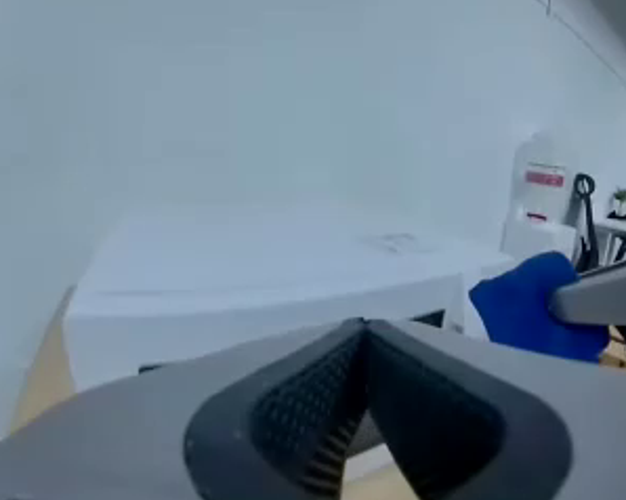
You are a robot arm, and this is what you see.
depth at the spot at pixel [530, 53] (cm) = 125
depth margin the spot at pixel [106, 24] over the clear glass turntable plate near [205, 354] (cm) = not in view
